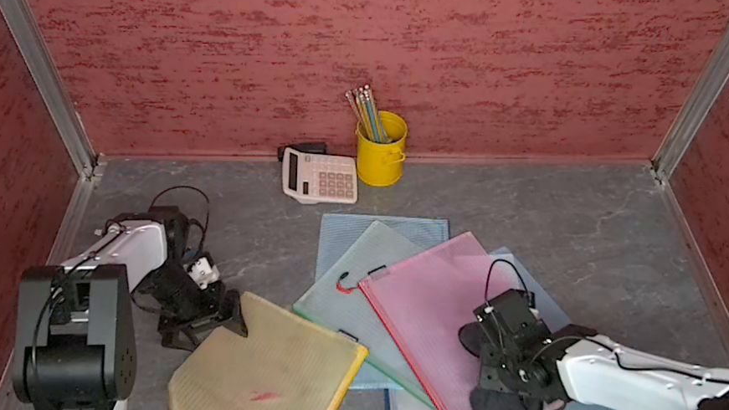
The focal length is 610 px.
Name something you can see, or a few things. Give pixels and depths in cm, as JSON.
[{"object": "pink desk calculator", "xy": [313, 174], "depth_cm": 117.7}, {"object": "yellow pen cup", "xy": [379, 166], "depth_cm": 115.9}, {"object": "coloured pencils bundle", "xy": [361, 99], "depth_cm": 109.7}]
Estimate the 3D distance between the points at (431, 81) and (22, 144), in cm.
72.5
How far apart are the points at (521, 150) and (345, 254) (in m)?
0.443
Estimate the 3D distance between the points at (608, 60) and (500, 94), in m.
0.193
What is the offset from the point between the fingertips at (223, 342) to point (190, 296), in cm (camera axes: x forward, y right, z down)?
-10.1, -2.6, -8.6
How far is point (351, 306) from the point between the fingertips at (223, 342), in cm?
21.6
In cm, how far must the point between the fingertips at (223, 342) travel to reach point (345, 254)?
26.3
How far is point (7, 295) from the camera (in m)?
1.005
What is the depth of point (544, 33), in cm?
102.7
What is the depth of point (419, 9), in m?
0.993
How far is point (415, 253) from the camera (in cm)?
107.8
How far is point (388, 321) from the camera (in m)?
0.981
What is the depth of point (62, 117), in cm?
116.2
